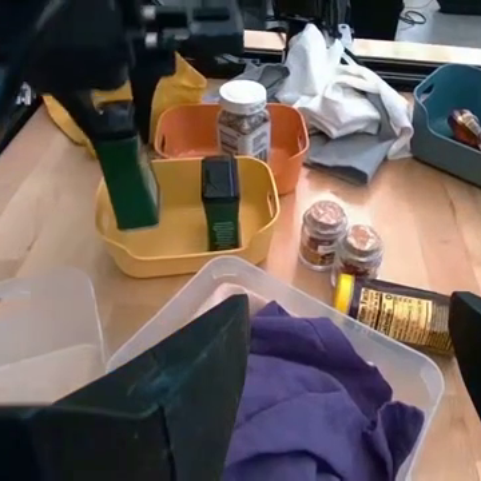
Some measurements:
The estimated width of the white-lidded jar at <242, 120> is 5 cm.
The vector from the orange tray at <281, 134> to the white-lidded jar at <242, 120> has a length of 10 cm.
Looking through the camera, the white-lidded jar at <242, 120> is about 42 cm away.
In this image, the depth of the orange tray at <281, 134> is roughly 51 cm.
